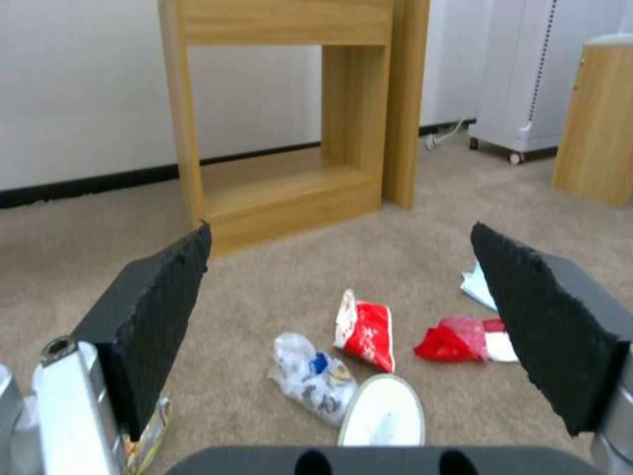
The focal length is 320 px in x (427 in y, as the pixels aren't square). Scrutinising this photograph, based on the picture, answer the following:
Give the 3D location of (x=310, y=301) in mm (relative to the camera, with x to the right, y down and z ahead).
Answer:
(-14, 107, 710)

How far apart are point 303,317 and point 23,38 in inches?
46.22

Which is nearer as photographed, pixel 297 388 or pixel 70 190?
pixel 297 388

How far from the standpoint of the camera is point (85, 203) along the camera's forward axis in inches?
44.68

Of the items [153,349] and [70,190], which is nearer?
[153,349]

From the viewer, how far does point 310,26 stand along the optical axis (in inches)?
31.81

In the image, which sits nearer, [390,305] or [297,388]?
[297,388]

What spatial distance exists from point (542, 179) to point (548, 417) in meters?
1.105

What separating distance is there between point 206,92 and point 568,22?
152.9 centimetres

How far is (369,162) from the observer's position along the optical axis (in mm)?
1058

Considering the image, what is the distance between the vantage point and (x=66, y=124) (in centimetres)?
114.7

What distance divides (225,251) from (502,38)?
1.436 metres

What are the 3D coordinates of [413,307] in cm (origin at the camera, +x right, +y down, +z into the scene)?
(21.0, 11.4, 69.4)

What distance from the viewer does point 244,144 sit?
1461 mm

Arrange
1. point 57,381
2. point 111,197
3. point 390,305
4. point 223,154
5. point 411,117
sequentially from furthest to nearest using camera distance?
point 223,154 → point 111,197 → point 411,117 → point 390,305 → point 57,381

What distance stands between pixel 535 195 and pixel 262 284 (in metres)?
1.066

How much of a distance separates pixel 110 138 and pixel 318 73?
0.918 meters

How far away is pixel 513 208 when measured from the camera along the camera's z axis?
43.18 inches

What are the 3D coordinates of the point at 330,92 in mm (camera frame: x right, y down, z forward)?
(52, -419, 1226)

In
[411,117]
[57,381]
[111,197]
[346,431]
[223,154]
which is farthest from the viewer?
[223,154]

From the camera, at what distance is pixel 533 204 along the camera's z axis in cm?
113.7

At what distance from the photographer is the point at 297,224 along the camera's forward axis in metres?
0.950

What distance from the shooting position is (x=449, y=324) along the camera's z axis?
565mm
